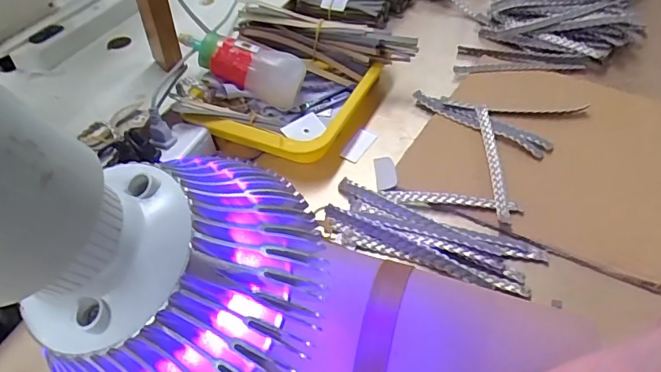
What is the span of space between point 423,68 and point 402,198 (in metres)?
0.242

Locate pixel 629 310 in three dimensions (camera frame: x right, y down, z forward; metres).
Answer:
(0.257, 0.107, 0.402)

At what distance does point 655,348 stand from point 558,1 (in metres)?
0.586

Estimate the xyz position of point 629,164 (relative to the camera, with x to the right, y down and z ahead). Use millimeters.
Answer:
(321, -23, 503)

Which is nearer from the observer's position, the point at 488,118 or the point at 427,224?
the point at 427,224

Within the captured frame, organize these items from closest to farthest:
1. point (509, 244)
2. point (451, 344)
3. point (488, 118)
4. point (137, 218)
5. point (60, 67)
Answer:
point (137, 218), point (451, 344), point (509, 244), point (488, 118), point (60, 67)

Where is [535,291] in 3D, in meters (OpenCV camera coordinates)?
(0.184, 0.095, 0.420)

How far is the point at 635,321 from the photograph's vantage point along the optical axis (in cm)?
39.7

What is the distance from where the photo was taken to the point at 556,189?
19.27 inches

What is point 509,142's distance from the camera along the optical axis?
0.529 m

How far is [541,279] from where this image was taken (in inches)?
16.70

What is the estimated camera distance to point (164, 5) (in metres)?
0.561

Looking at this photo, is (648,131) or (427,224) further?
(648,131)

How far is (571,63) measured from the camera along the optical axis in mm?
634

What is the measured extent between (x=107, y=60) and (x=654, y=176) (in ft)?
2.279

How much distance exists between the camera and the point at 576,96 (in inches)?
22.56

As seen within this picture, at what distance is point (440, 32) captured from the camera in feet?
2.422

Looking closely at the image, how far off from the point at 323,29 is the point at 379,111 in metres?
0.131

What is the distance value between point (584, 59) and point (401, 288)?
0.500 meters

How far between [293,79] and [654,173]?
1.368 ft

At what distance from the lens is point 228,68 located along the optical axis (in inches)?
22.48

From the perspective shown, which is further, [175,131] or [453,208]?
[175,131]

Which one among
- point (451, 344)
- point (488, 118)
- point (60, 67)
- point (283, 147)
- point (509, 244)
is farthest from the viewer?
point (60, 67)
